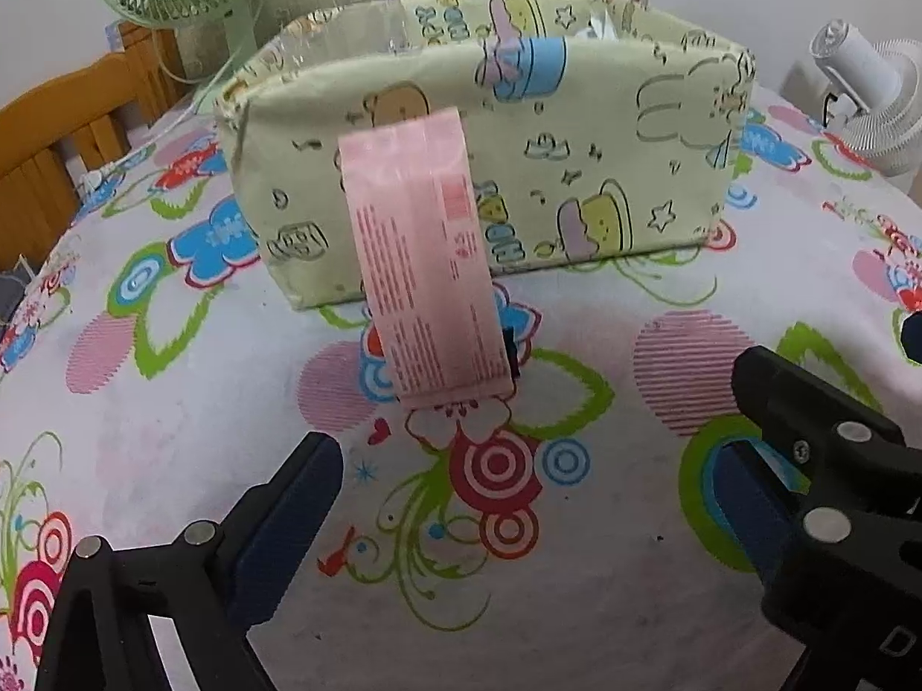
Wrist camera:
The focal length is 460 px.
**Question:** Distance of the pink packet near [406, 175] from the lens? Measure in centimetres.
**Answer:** 12.9

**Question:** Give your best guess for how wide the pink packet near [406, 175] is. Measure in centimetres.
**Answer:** 3.8

